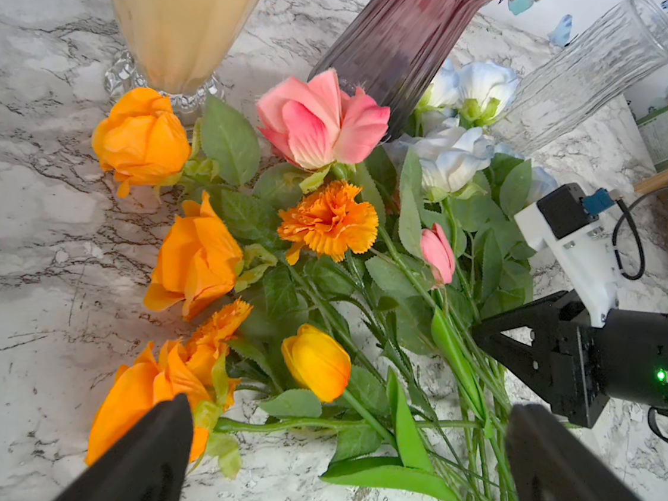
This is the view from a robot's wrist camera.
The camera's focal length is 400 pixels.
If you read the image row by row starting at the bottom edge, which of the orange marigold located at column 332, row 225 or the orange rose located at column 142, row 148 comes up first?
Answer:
the orange marigold
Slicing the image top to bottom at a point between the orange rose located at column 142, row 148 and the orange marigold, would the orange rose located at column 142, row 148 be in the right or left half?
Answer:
left
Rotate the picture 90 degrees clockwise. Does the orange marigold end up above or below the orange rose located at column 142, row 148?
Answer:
below
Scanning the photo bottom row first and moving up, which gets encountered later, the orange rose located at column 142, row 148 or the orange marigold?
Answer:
the orange rose
